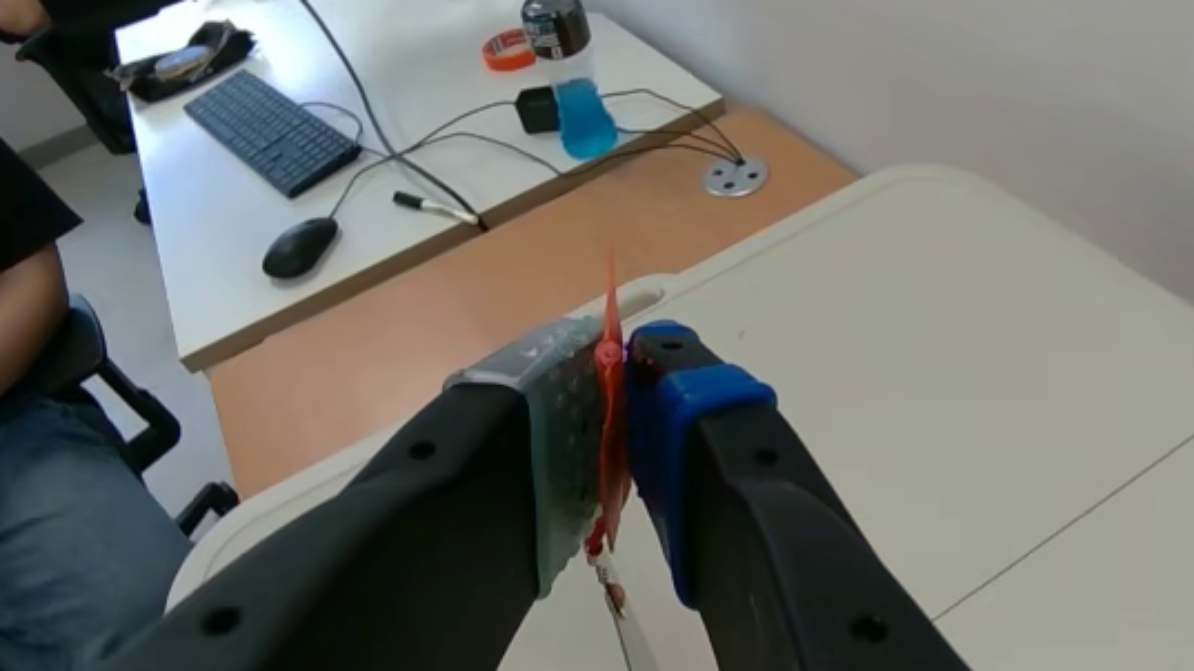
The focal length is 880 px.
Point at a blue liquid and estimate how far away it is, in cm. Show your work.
Location: (585, 123)
Opposite edges: (570, 80), (596, 156)
Apparent span = sqrt((596 - 570)^2 + (156 - 80)^2) = 80 px
Physical span ≈ 9.4 cm
Depth = focal length * physical span / apparent span = 880 * 9.4 / 80 = 103.4 cm
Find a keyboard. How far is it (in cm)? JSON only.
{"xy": [270, 129], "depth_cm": 122.0}
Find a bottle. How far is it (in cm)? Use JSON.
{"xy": [554, 18], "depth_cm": 93.3}
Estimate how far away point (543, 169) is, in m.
1.05
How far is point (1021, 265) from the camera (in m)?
0.51
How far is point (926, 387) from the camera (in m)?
0.46
